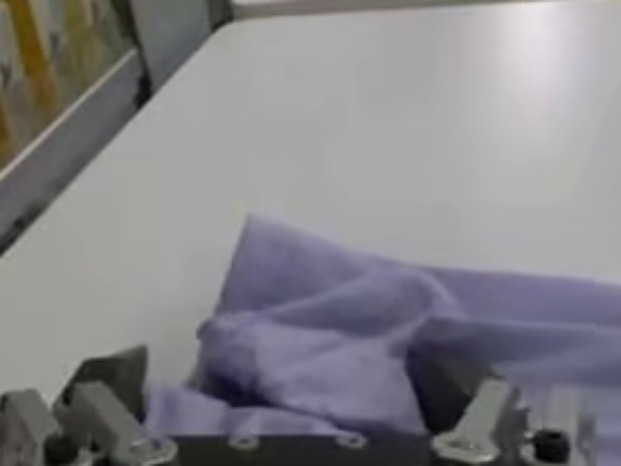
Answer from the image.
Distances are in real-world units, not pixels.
The straight-line distance between the point at column 25, row 136 and the point at column 133, row 325 is 350 millimeters.
The distance between the lens and the point at column 588, row 212 is 302 millimeters.
Of the point at column 563, row 280 and the point at column 223, row 39, the one nearer the lens is the point at column 563, row 280.
In the comparison between the point at column 133, row 325 and the point at column 25, row 136, the closer to the camera is the point at column 133, row 325.
In the comparison between the point at column 3, row 183 and the point at column 367, row 70, the closer to the camera is the point at column 367, row 70.
